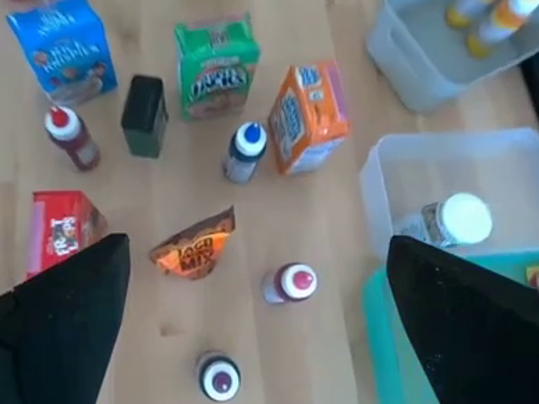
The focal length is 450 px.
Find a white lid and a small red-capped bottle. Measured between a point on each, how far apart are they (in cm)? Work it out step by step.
White lid: at (465, 215), depth ~ 39.3 cm
Small red-capped bottle: at (288, 283), depth ~ 37.7 cm
Gap in the image plane ~ 16.6 cm
Depth gap = 39.3 - 37.7 = 1.6 cm
Distance = sqrt(gap in the image plane**2 + depth gap**2) = sqrt(16.6**2 + 1.6**2) = 16.7 cm
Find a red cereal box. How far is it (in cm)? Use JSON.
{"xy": [70, 224], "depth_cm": 34.7}
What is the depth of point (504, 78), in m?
0.569
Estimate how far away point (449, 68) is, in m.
0.562
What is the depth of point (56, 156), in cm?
49.2
